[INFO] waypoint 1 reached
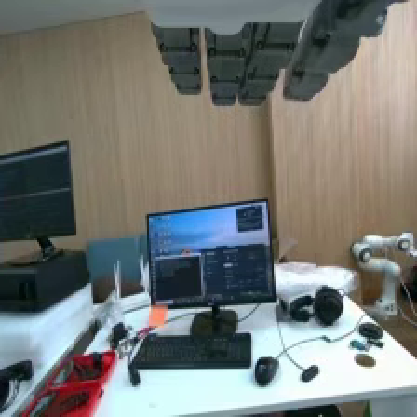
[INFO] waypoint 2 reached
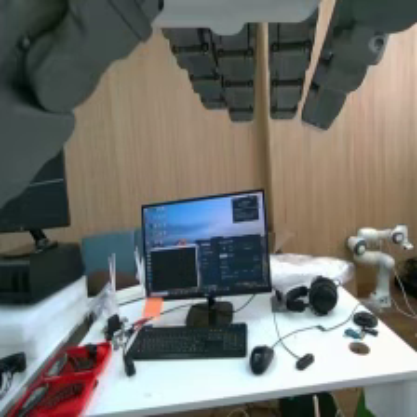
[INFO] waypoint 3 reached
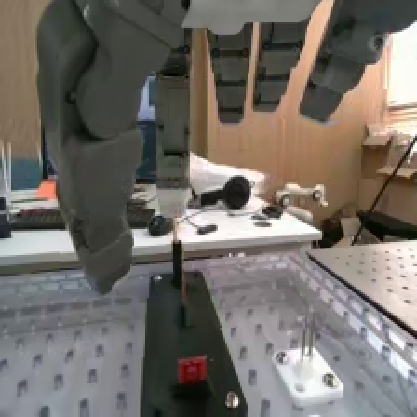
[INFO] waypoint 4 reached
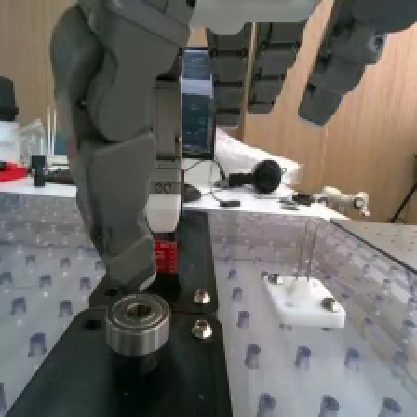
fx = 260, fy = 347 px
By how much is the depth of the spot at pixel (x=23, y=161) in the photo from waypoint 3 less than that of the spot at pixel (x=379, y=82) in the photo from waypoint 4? 0.42 metres.
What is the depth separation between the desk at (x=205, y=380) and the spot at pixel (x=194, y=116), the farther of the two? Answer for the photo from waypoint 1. Approx. 1.98 metres.
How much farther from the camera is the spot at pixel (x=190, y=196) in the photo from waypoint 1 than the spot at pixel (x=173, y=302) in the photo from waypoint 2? 1.60 metres.
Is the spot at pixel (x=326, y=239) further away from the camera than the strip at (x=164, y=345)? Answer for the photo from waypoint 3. Yes.
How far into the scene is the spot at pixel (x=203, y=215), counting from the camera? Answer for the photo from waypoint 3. Approx. 0.93 metres.
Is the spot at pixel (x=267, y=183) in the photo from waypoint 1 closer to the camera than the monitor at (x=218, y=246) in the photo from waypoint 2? No.
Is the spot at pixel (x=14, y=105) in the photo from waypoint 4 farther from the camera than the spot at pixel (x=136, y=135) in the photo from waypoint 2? No.
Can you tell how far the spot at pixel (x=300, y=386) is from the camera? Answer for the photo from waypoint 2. Approx. 0.72 metres.
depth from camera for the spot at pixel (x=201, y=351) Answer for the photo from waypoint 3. Approx. 0.21 metres.
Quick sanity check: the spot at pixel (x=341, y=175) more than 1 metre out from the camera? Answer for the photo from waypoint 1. Yes.
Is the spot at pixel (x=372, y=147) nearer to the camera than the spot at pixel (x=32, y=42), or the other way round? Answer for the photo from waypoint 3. The spot at pixel (x=32, y=42).
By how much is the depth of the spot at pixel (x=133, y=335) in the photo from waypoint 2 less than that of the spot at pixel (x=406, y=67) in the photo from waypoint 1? 1.53 metres.
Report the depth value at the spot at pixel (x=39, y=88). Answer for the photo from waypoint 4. Approx. 2.60 metres.
